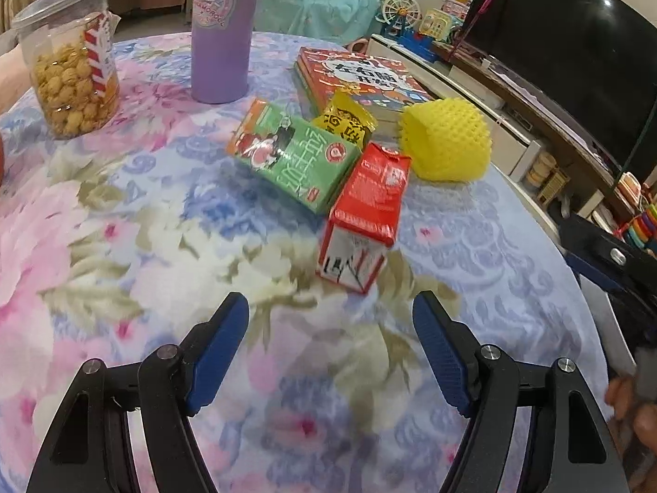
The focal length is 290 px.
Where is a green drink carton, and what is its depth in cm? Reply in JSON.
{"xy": [309, 162], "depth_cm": 17.5}
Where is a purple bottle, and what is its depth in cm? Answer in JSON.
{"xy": [229, 61], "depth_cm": 23.3}
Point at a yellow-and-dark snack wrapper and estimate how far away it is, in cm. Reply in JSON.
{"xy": [358, 124], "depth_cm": 19.4}
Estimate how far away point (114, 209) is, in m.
0.155
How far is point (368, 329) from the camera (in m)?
0.143
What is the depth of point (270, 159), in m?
0.183
